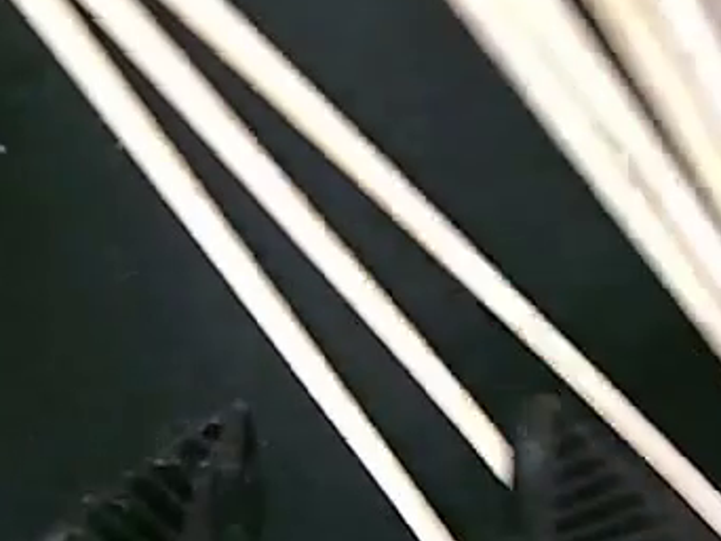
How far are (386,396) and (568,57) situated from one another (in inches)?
2.85

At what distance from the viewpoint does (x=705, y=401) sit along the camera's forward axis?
192 mm

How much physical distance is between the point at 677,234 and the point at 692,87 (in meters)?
0.03

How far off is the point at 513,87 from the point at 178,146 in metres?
0.06

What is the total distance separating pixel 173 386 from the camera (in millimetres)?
189

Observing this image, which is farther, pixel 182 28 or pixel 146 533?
pixel 182 28

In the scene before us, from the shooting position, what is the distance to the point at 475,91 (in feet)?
0.56

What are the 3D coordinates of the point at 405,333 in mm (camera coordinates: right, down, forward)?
(9, 12, 185)

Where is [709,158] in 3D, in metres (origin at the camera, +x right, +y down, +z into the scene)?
(0.062, -0.020, 0.175)

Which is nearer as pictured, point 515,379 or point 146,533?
point 146,533

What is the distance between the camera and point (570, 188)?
178 mm

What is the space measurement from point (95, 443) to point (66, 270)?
0.123 feet

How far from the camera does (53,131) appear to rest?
0.564 feet

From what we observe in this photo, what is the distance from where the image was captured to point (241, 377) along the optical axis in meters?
0.19

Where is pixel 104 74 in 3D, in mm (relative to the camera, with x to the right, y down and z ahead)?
(-45, -35, 168)

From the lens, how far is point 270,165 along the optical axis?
0.17 meters

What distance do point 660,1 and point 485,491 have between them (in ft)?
0.33

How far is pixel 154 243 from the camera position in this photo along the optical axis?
17.9 centimetres

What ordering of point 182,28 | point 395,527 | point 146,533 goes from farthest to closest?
point 395,527
point 182,28
point 146,533

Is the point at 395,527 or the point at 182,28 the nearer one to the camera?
the point at 182,28

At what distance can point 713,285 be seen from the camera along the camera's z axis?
0.18m

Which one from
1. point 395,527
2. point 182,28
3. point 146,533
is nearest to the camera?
point 146,533
